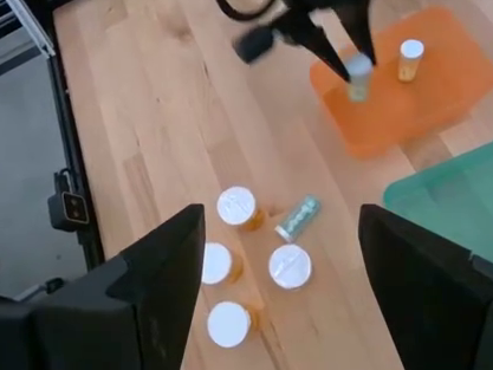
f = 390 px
What translation, sideways and vertical only, points the jaws at the wide white cap seen at (x=227, y=323)?

0.038 m left / 0.249 m down

how far do the fingers have to go forward to get to the wide white cap seen at (x=227, y=323)

0.222 m

